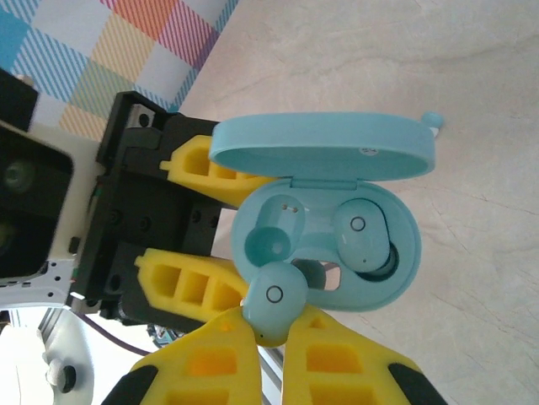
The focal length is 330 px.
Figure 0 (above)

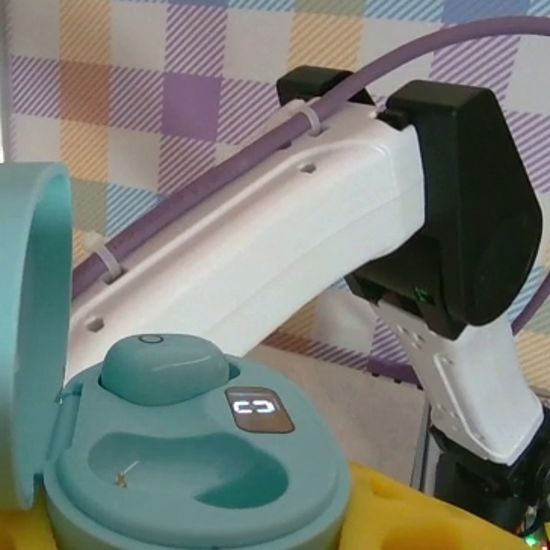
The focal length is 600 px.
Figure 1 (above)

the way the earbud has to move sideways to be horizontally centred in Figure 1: right.
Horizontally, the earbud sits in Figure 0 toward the right.
